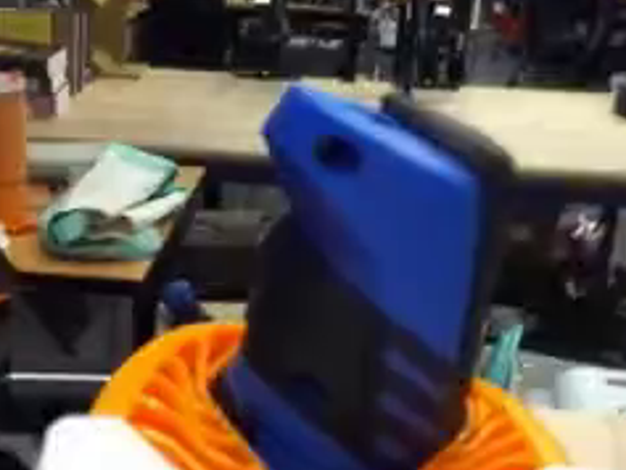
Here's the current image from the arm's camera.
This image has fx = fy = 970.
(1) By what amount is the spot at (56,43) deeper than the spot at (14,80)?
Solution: 1.13 metres.
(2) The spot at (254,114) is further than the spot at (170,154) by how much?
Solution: 0.36 metres.
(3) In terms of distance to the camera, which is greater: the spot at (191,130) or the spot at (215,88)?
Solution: The spot at (215,88).
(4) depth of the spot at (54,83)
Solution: 2.67 metres.
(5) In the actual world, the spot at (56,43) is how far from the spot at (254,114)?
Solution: 0.62 metres.
